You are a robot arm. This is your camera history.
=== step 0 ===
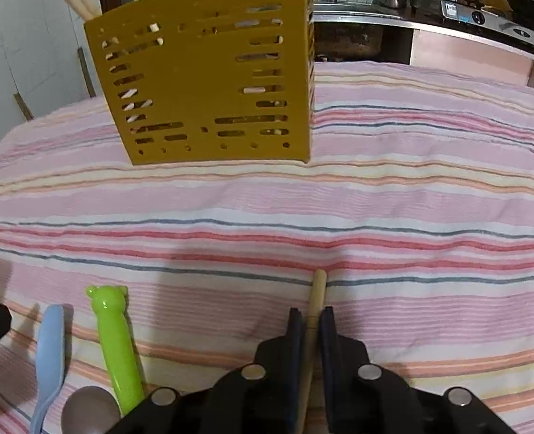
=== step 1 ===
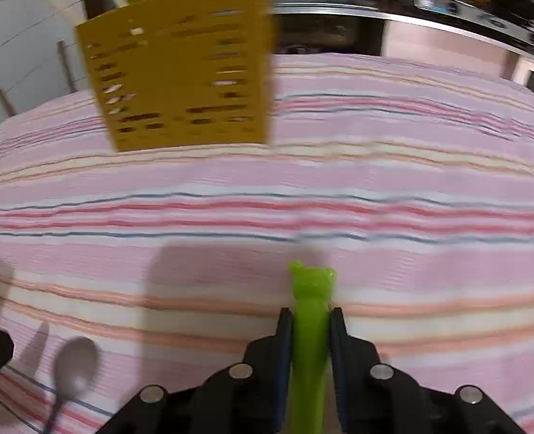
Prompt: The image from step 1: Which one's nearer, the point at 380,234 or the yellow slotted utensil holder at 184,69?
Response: The point at 380,234.

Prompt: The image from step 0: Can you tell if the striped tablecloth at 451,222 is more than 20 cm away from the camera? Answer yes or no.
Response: No.

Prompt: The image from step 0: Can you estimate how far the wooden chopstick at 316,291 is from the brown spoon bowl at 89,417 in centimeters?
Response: About 12.8 cm.

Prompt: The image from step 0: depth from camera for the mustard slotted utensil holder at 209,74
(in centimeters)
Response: About 16.8 cm.

